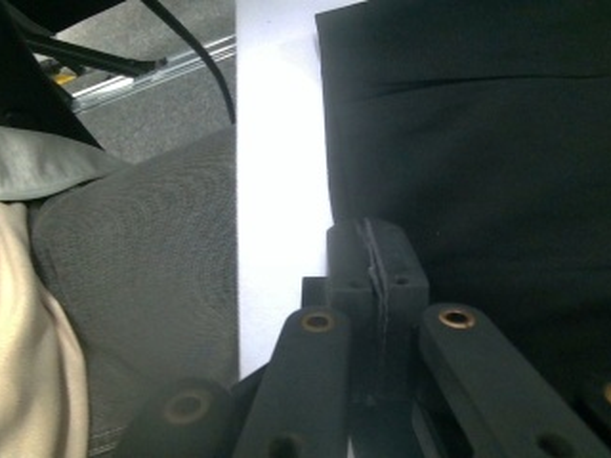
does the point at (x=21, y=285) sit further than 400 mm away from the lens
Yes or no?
No.
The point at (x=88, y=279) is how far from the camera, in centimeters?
25.2
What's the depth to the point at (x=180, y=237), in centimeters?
23.5
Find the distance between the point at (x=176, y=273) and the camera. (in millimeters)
233
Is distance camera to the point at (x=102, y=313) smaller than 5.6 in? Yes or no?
No.
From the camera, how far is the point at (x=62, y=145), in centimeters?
36.2
